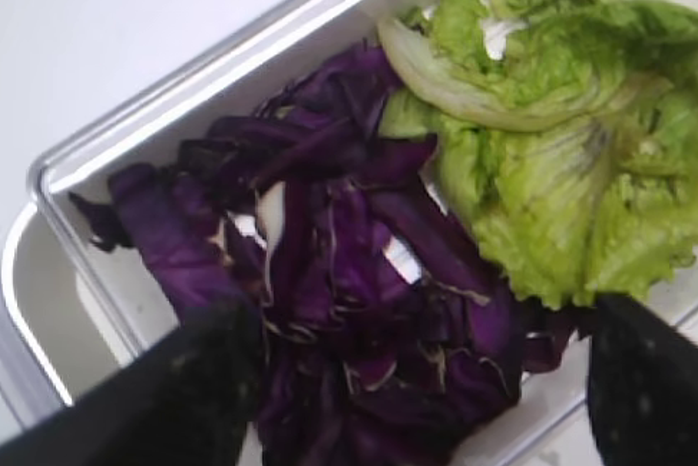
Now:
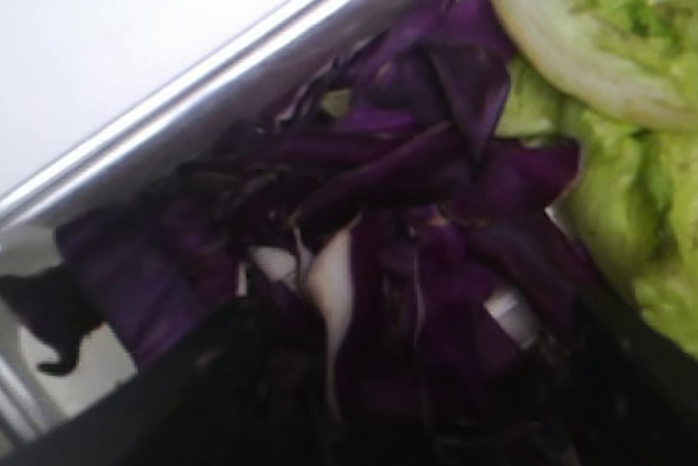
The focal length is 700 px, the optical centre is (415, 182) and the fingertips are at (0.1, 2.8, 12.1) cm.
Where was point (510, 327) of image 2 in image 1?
[402, 269]
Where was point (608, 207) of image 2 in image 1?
[461, 179]
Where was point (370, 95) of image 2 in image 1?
[304, 104]
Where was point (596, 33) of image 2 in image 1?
[450, 69]
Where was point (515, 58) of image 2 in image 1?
[402, 88]
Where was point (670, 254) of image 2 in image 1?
[494, 202]
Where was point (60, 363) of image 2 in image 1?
[102, 243]
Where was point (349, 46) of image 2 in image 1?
[294, 79]
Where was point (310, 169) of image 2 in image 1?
[262, 144]
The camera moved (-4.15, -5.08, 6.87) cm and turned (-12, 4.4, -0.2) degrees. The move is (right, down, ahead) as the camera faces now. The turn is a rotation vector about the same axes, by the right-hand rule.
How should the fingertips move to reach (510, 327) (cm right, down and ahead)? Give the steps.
Match in image 1: (402, 269)
Lens distortion: small
With the camera's turn undone = (402, 269) rotated by (12, -4.4, 0.2) degrees = (348, 122)
Shift in y = 122 - 327 = -205 px
Pixels from centre = 122 - 182 = -60 px
Depth = (focal length × move down - pixels from centre × move ahead) / shift = (700 × (-5.08) - (-60) × 6.87) / (-205) = (-3556 - (-412.2)) / (-205) = -3143.8 / (-205) = 15.3 cm
Right of the camera = (x - centre x) × depth / focal length = (510 - 415) × 15.3 / 700 = 2.1 cm
Down from the camera = (y - centre y) × depth / focal length = (327 - 182) × 15.3 / 700 = 3.2 cm
From the fingertips = (right, down, depth) - fingertips = (2.1, 3.2, 15.3) - (0.1, 2.8, 12.1) = (2.0, 0.4, 3.2) cm
Would the fingertips close on that exact spot? no
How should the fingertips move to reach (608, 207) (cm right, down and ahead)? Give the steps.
Match in image 1: (461, 179)
Lens distortion: small
With the camera's turn undone = (461, 179) rotated by (12, -4.4, 0.2) degrees = (408, 30)
Shift in x = 408 - 608 = -200 px
Pixels from centre = 408 - 415 = -7 px
Depth = (focal length × move right - pixels from centre × move ahead) / shift = (700 × (-4.15) - (-7) × 6.87) / (-200) = (-2905 - (-48.09)) / (-200) = -2856.91 / (-200) = 14.3 cm
Right of the camera = (x - centre x) × depth / focal length = (608 - 415) × 14.3 / 700 = 3.9 cm
Down from the camera = (y - centre y) × depth / focal length = (207 - 182) × 14.3 / 700 = 0.5 cm
From the fingertips = (right, down, depth) - fingertips = (3.9, 0.5, 14.3) - (0.1, 2.8, 12.1) = (3.8, -2.3, 2.2) cm
Would the fingertips close on that exact spot? no
